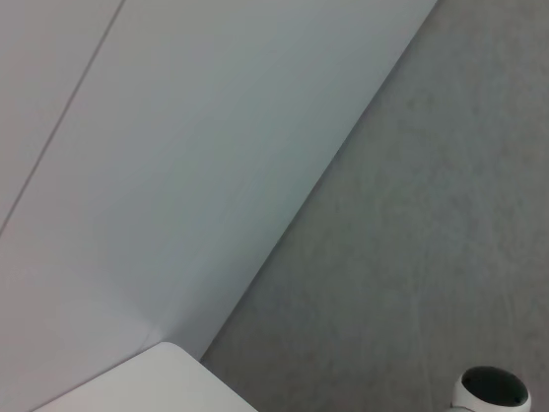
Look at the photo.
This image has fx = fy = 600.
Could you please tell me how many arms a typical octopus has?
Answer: Eight arms
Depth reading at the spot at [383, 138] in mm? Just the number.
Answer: 1005
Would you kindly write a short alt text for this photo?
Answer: A tilted view of a plain pale panel meeting a mottled grey surface, with parts of white objects along the bottom edge.
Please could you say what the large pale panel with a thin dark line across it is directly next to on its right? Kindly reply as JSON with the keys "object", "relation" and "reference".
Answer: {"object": "large pale panel", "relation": "next to", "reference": "mottled grey surface"}
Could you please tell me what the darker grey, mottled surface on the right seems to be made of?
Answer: It looks like concrete or a similar stone-like flooring material.
